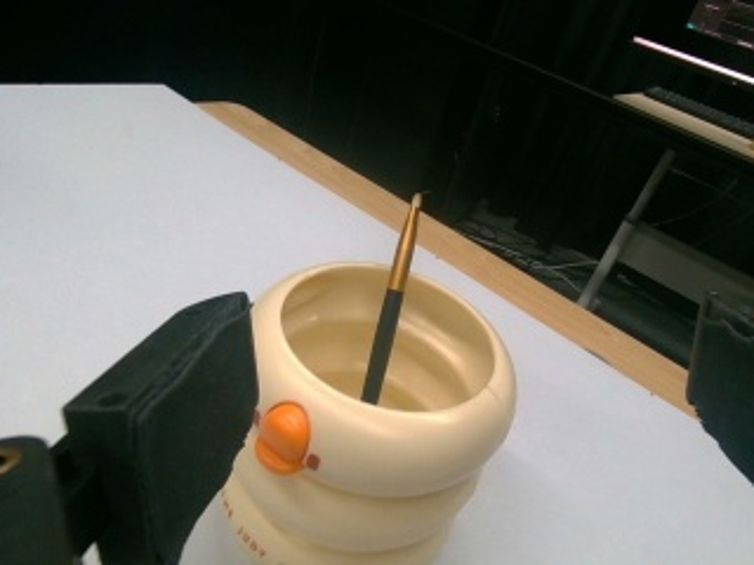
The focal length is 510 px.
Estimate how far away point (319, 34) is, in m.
1.411
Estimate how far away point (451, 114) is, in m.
1.561
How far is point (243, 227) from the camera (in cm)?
39.5
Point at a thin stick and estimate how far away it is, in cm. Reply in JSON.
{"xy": [387, 328], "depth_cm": 20.8}
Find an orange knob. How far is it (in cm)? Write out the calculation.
Pixel: (281, 436)
Opposite edges: (274, 472), (291, 404)
Size in the image = sqrt((291 - 274)^2 + (472 - 404)^2) = 70 px
Real size: about 2.1 cm
Distance = focal length * real size / size in the image = 510 * 2.1 / 70 = 15.3 cm
